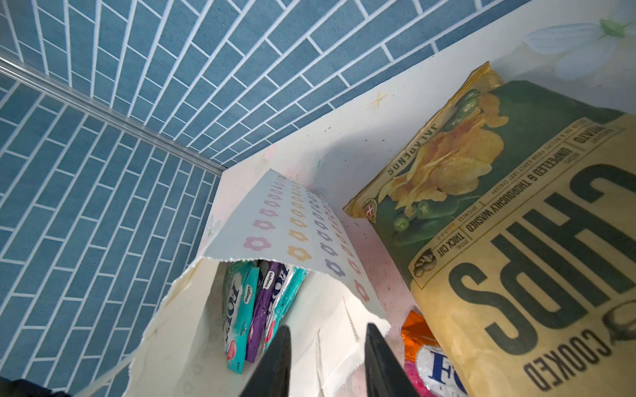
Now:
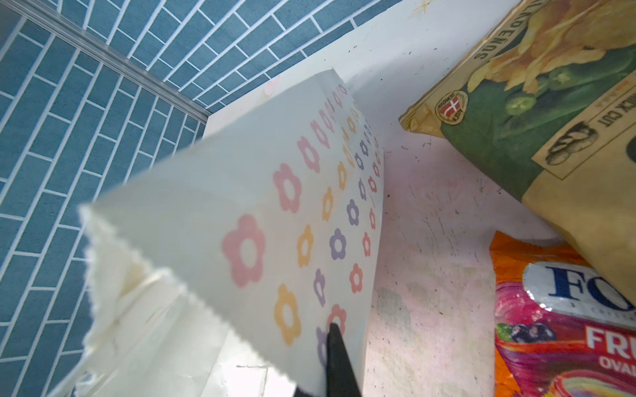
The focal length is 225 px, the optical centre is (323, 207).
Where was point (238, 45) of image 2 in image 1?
[241, 122]
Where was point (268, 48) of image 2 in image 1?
[266, 123]
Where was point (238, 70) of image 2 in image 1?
[244, 138]
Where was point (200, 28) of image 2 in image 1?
[212, 113]
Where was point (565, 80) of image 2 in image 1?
[425, 212]
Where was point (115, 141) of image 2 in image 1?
[146, 200]
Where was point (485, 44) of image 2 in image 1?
[395, 161]
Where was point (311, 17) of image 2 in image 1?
[296, 103]
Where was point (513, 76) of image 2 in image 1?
[401, 198]
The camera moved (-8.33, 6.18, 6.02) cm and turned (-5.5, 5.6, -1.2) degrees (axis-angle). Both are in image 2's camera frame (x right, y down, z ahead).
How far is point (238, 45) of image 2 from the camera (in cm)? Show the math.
In image 1: (241, 122)
Lens distortion: small, but non-square pixels can throw off triangulation
Depth ~ 49.9 cm
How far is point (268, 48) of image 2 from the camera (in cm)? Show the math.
In image 1: (266, 123)
Lens distortion: small, but non-square pixels can throw off triangulation
Depth ~ 49.5 cm
